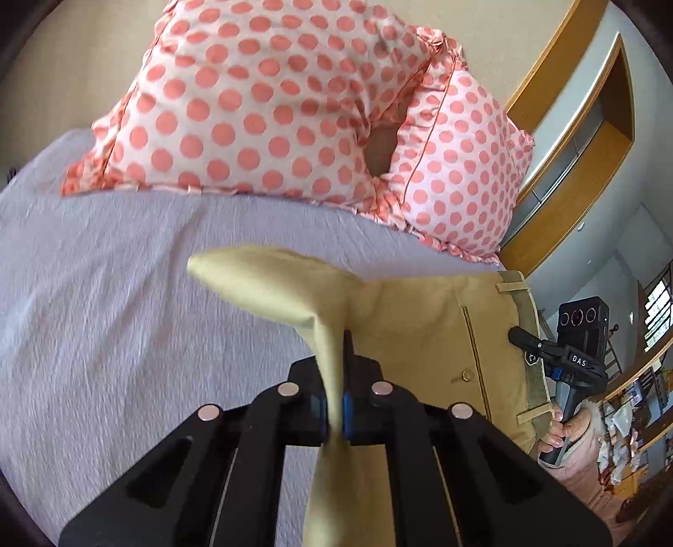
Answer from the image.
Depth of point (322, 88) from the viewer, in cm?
roughly 29 cm
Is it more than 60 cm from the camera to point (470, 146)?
no
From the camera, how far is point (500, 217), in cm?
roughly 50 cm
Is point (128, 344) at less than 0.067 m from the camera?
no
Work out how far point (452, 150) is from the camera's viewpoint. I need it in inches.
roughly 16 in
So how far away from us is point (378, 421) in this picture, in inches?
roughly 3 in
